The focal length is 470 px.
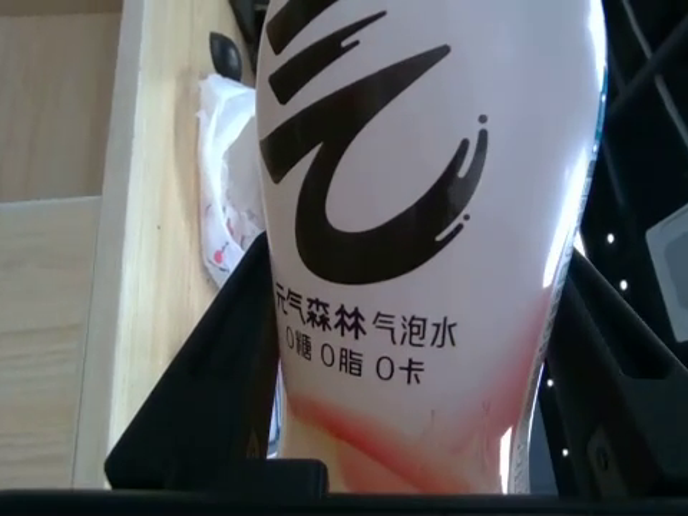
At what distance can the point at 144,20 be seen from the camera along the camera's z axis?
1.461 ft

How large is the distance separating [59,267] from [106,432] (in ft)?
0.36

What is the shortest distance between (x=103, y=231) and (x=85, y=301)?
0.05 metres

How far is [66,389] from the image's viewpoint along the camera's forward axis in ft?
0.93

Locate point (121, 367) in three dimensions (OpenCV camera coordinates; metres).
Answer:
(-0.154, 0.076, 0.336)

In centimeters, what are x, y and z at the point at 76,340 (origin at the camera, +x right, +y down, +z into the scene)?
(-16.2, 5.0, 29.6)

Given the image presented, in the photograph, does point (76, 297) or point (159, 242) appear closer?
point (76, 297)

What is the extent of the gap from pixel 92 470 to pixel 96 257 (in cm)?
13.2

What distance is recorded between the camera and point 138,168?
0.40 meters

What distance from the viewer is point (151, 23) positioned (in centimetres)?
46.5

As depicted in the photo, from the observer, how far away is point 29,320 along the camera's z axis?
30.2cm

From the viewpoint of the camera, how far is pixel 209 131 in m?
0.51

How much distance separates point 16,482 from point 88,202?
17.3cm

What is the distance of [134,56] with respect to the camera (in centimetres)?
40.9

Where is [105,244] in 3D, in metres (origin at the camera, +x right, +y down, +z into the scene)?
(-0.163, -0.009, 0.333)

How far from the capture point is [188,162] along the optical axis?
0.52m

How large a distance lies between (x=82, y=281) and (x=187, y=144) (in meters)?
0.26

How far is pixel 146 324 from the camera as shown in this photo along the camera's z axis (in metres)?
0.38

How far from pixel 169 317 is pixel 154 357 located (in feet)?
0.16
